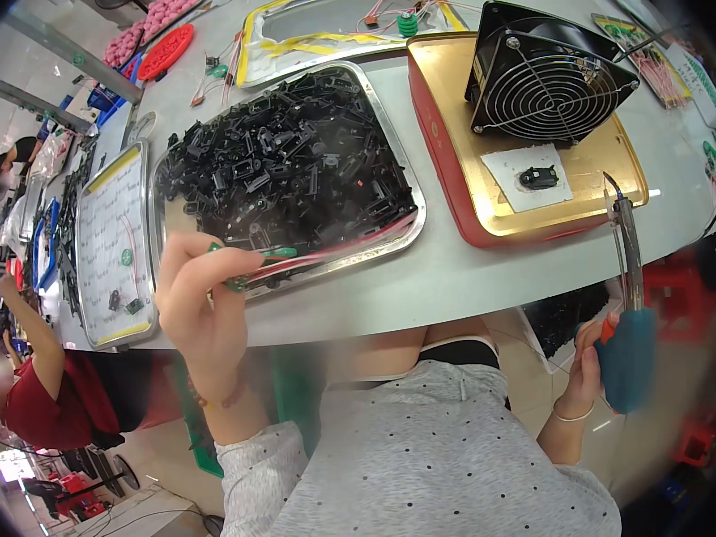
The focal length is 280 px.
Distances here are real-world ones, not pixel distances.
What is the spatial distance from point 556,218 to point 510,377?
0.994 metres

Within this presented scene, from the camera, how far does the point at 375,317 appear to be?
279mm

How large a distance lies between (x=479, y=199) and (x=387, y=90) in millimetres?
192

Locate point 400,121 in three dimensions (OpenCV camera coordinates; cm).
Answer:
(5.0, -16.9, 28.3)

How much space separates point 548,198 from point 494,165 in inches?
2.25

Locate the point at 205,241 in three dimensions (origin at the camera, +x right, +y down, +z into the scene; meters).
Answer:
(-0.082, -0.014, 0.132)

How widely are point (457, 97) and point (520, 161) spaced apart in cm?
8.2

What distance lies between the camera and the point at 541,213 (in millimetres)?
193

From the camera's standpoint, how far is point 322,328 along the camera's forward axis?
0.287 m

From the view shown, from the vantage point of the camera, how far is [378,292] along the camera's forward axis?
275 mm

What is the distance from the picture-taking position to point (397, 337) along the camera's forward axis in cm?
45.3

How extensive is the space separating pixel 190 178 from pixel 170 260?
0.204m

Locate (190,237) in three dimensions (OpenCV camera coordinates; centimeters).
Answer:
(-9.2, -1.7, 13.1)

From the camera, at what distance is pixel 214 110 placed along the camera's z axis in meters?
0.339

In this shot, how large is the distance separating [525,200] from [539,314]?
0.956 meters

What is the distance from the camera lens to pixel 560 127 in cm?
16.3

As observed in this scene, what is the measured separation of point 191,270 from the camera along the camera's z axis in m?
0.118

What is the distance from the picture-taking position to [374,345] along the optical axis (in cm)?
45.2
